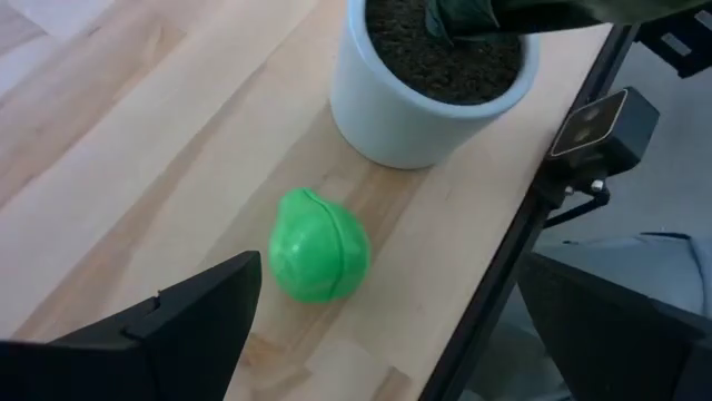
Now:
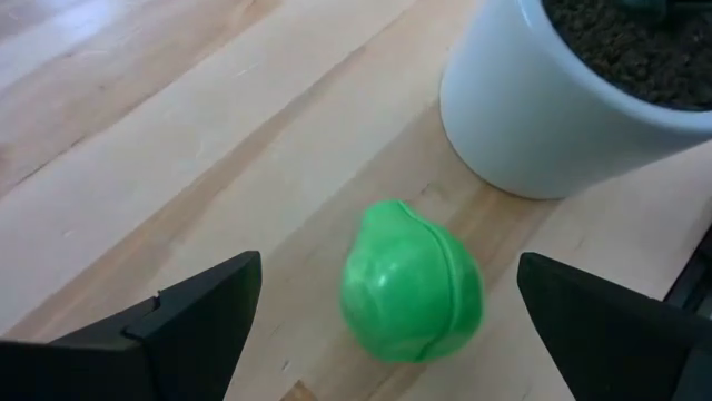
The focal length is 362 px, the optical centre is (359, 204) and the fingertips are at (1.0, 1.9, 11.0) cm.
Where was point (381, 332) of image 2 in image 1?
[299, 283]
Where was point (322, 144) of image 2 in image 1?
[241, 150]
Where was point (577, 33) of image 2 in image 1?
[401, 58]
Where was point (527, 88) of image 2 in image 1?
[376, 101]
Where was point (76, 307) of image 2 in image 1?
[63, 310]
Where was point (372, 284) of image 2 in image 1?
[287, 251]
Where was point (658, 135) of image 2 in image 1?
[460, 122]
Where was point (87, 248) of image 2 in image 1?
[60, 264]
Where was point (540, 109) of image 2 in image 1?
[387, 114]
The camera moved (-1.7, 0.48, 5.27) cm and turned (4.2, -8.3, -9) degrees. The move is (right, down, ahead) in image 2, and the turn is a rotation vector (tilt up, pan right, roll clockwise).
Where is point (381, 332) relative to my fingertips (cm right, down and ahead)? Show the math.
Match in image 1: (299, 283)
Lens distortion: small
Corrected for the turn = (299, 283) rotated by (-4.2, 8.3, 9) degrees = (338, 303)
Parallax in x = 338 − 381 = -43 px
Pixels from centre = 338 − 359 = -21 px
Depth = (focal length × move right − pixels from centre × move ahead) / parallax = (362 × (-1.7) − (-21) × 5.27) / (-43) = (-615.4 − (-110.67)) / (-43) = -504.73 / (-43) = 11.7 cm
Right of the camera = (x − centre x) × depth / focal length = (381 − 359) × 11.7 / 362 = 0.7 cm
Down from the camera = (y − centre y) × depth / focal length = (332 − 204) × 11.7 / 362 = 4.1 cm
Offset = (right, down, depth) − fingertips = (0.7, 4.1, 11.7) − (1.0, 1.9, 11.0) = (-0.3, 2.2, 0.7) cm
Would the fingertips close on that exact spot? no
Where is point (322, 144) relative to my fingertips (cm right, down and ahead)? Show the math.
Match in image 1: (241, 150)
Lens distortion: small
Corrected for the turn = (241, 150) rotated by (-4.2, 8.3, 9) degrees = (305, 165)
Parallax in y = 165 − 144 = 21 px
Pixels from centre = 165 − 204 = -39 px
Depth = (focal length × move down − pixels from centre × move ahead) / parallax = (362 × 0.48 − (-39) × 5.27) / 21 = (173.76 − (-205.53)) / 21 = 379.29 / 21 = 18.1 cm
Right of the camera = (x − centre x) × depth / focal length = (322 − 359) × 18.1 / 362 = -1.9 cm
Down from the camera = (y − centre y) × depth / focal length = (144 − 204) × 18.1 / 362 = -3.0 cm
Offset = (right, down, depth) − fingertips = (-1.9, -3.0, 18.1) − (1.0, 1.9, 11.0) = (-2.9, -4.9, 7.1) cm
Would the fingertips close on that exact spot? no
